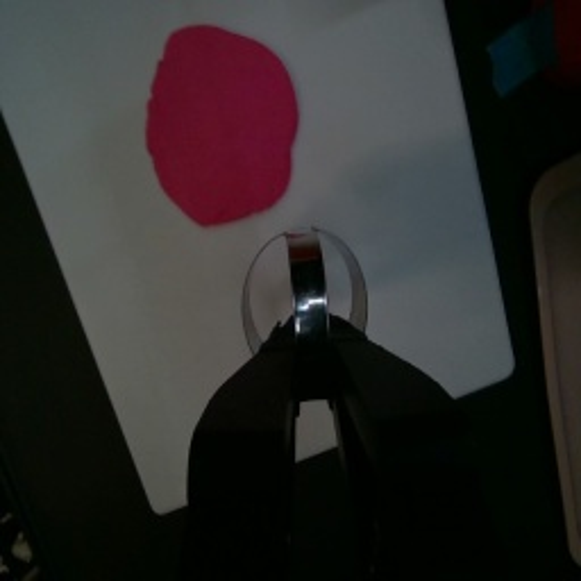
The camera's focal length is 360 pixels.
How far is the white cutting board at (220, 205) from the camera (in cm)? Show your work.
Real span ~ 24.3 cm
Edges: (62, 264), (464, 115)
Span in the image = sqrt((464 - 62)**2 + (264 - 115)**2) = 429 px
Depth = focal length * real span / span in the image = 360 * 24.3 / 429 = 20.4 cm
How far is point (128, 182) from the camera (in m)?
0.204
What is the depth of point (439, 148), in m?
0.198
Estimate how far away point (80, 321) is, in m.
0.219
